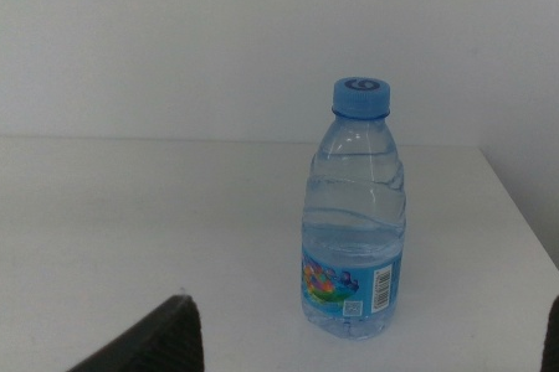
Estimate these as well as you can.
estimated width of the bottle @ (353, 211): 61 millimetres
